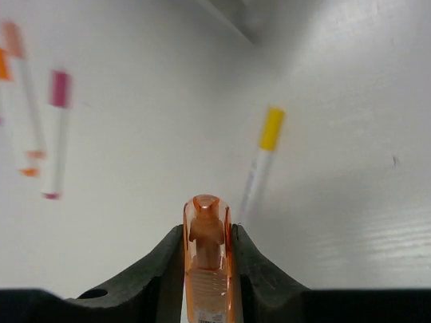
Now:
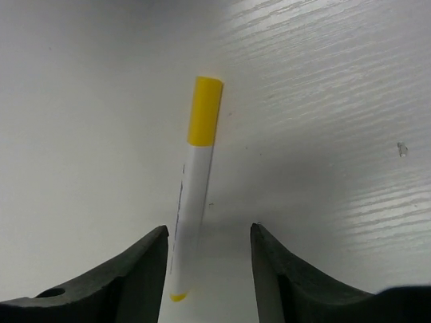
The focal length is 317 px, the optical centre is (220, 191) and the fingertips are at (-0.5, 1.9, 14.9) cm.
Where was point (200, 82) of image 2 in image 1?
[271, 109]
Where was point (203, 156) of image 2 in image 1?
[268, 158]
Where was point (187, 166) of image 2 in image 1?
[258, 163]
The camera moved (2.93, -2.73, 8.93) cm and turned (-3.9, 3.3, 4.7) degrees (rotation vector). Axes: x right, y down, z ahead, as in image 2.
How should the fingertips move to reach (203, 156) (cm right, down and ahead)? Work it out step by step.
Same point in image 1: (268, 158)
Lens distortion: small
Without the rotation = (268, 158) rotated by (3.9, -3.3, -4.7) degrees = (246, 133)
Parallax in x = 246 - 203 = 43 px
Pixels from centre = 246 - 220 = 26 px
Depth = (focal length * move right - pixels from centre * move ahead) / parallax = (317 * 2.93 - 26 * 8.93) / 43 = (928.81 - 232.18) / 43 = 696.63 / 43 = 16.2 cm
Right of the camera = (x - centre x) * depth / focal length = (203 - 220) * 16.2 / 317 = -0.9 cm
Down from the camera = (y - centre y) * depth / focal length = (156 - 191) * 16.2 / 317 = -1.8 cm
Offset = (right, down, depth) - fingertips = (-0.9, -1.8, 16.2) - (-0.5, 1.9, 14.9) = (-0.4, -3.7, 1.3) cm
If I closed now, would that point be between the fingertips? no
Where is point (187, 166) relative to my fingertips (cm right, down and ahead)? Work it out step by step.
Same point in image 1: (258, 163)
Lens distortion: small
Without the rotation = (258, 163) rotated by (3.9, -3.3, -4.7) degrees = (237, 139)
Parallax in x = 237 - 187 = 50 px
Pixels from centre = 237 - 220 = 17 px
Depth = (focal length * move right - pixels from centre * move ahead) / parallax = (317 * 2.93 - 17 * 8.93) / 50 = (928.81 - 151.81) / 50 = 777 / 50 = 15.5 cm
Right of the camera = (x - centre x) * depth / focal length = (187 - 220) * 15.5 / 317 = -1.6 cm
Down from the camera = (y - centre y) * depth / focal length = (166 - 191) * 15.5 / 317 = -1.2 cm
Offset = (right, down, depth) - fingertips = (-1.6, -1.2, 15.5) - (-0.5, 1.9, 14.9) = (-1.1, -3.1, 0.6) cm
If I closed now, would that point be between the fingertips? no
